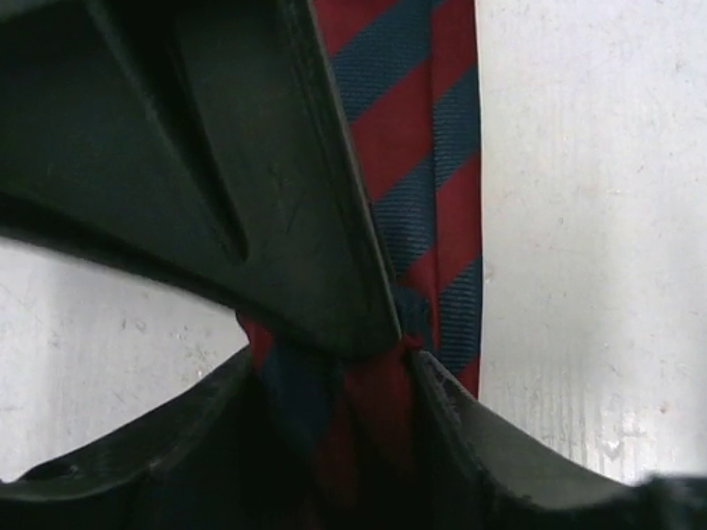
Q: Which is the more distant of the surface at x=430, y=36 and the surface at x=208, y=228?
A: the surface at x=430, y=36
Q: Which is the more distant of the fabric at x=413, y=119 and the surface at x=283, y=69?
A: the fabric at x=413, y=119
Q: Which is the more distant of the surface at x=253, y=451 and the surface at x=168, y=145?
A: the surface at x=253, y=451
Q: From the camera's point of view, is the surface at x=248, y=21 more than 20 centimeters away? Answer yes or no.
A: no
